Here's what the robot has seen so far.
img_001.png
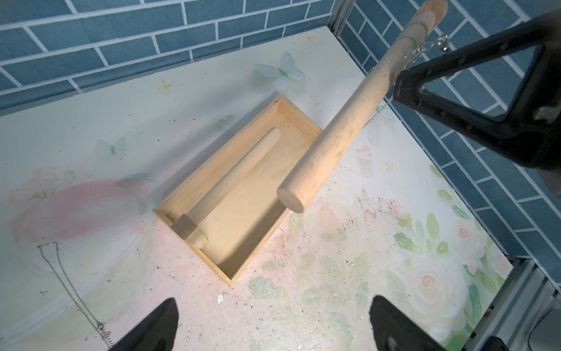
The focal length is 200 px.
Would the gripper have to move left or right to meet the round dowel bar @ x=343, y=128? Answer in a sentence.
In the photo, the round dowel bar @ x=343, y=128 is found to the right of the gripper.
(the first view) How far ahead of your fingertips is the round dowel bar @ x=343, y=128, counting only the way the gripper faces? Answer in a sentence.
The gripper's remaining advance to be level with the round dowel bar @ x=343, y=128 is 5.4 centimeters.
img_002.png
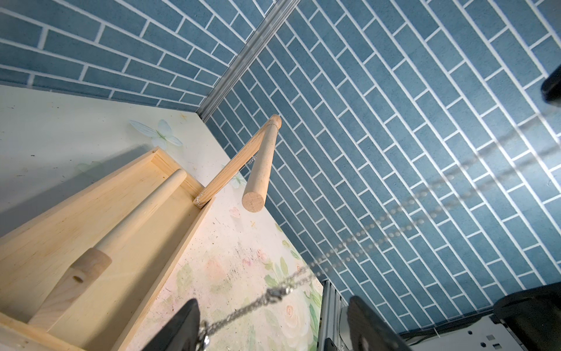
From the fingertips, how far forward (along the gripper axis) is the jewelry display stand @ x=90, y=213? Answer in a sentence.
The forward offset of the jewelry display stand @ x=90, y=213 from the gripper's fingertips along the gripper's axis is 17.0 centimeters.
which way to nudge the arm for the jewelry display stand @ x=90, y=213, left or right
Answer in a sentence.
Horizontally, the jewelry display stand @ x=90, y=213 is offset from the gripper to the left.
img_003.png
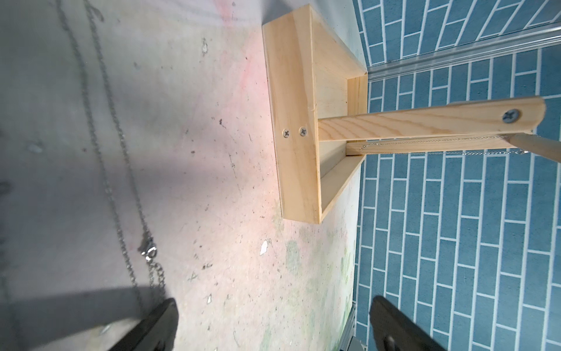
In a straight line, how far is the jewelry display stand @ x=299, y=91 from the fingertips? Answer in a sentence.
The gap from the gripper tips to the jewelry display stand @ x=299, y=91 is around 13.1 centimeters.
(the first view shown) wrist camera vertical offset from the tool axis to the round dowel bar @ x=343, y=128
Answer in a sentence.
In the gripper's frame, the round dowel bar @ x=343, y=128 sits relative to its pointing line, up or down, at 6.5 centimeters up.
